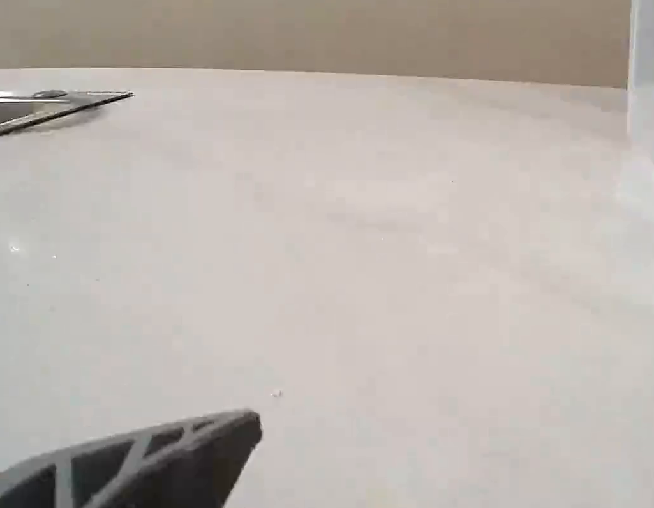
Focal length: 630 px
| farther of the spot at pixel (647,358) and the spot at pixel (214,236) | the spot at pixel (214,236) |
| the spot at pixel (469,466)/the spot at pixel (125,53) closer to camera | the spot at pixel (469,466) |
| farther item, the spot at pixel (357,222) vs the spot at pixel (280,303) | the spot at pixel (357,222) |
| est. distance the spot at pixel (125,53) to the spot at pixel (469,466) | 128.8 cm |
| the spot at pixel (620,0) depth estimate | 102.1 cm |
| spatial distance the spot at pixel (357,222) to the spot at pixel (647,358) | 16.9 cm |
